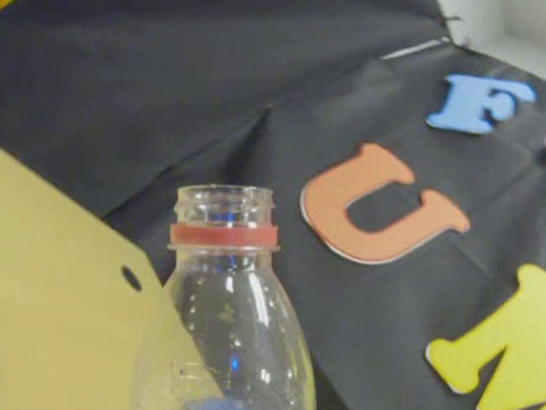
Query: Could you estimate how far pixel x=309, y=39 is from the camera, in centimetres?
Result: Roughly 95.1 cm
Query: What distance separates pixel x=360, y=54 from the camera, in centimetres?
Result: Roughly 96.0 cm
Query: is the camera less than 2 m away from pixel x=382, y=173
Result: Yes
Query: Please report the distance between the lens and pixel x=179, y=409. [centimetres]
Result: Roughly 9.0 cm
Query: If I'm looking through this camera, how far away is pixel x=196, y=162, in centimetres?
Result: Roughly 85.7 cm
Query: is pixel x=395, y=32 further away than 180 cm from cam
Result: No
